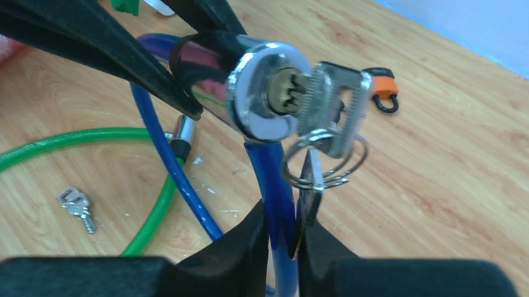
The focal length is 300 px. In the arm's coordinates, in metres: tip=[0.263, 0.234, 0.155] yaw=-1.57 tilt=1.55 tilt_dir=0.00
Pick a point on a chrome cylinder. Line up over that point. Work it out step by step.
Chrome cylinder: at (227, 63)
Where the gripper would land: (270, 293)
Gap right in the image: about -0.020 m
Gap up in the image: about -0.015 m (measured parallel to the ground, though from here the point appears above the landing spot)
Image right, in the arm's axes = (cos(yaw), sin(yaw)) = (cos(-1.57), sin(-1.57)) = (0.001, -1.000)
Image up, in the arm's axes = (-sin(yaw), cos(yaw)) = (1.000, 0.001)
Move = gap right * image right + gap up * image up = -0.020 * (0.001, -1.000) + (-0.015) * (1.000, 0.001) = (-0.015, 0.020) m
Goal = tip + move = (0.263, 0.234) + (-0.015, 0.020) = (0.248, 0.254) m
Length of the move = sqrt((-0.015)^2 + 0.020^2) = 0.025 m
Lined up before moving (within 0.02 m)? 0.025 >= 0.02, so no
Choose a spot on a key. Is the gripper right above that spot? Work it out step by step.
Key: at (73, 200)
Where the gripper would land: (270, 293)
Gap right in the image: about -0.186 m
Gap up in the image: about 0.073 m
Image right, in the arm's axes = (cos(yaw), sin(yaw)) = (cos(-1.57), sin(-1.57)) = (0.001, -1.000)
Image up, in the arm's axes = (-sin(yaw), cos(yaw)) = (1.000, 0.001)
Move = gap right * image right + gap up * image up = -0.186 * (0.001, -1.000) + 0.073 * (1.000, 0.001) = (0.073, 0.186) m
Goal = tip + move = (0.263, 0.234) + (0.073, 0.186) = (0.336, 0.420) m
Length of the move = sqrt(0.073^2 + 0.186^2) = 0.200 m
Lined up (within 0.02 m)? 0.200 >= 0.02, so no
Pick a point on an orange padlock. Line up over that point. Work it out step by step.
Orange padlock: at (385, 91)
Where the gripper would land: (270, 293)
Gap right in the image: about 0.138 m
Gap up in the image: about 0.256 m
Image right, in the arm's axes = (cos(yaw), sin(yaw)) = (cos(-1.57), sin(-1.57)) = (0.001, -1.000)
Image up, in the arm's axes = (-sin(yaw), cos(yaw)) = (1.000, 0.001)
Move = gap right * image right + gap up * image up = 0.138 * (0.001, -1.000) + 0.256 * (1.000, 0.001) = (0.256, -0.138) m
Goal = tip + move = (0.263, 0.234) + (0.256, -0.138) = (0.519, 0.096) m
Length of the move = sqrt(0.256^2 + (-0.138)^2) = 0.291 m
Lined up before moving (within 0.02 m)? 0.291 >= 0.02, so no
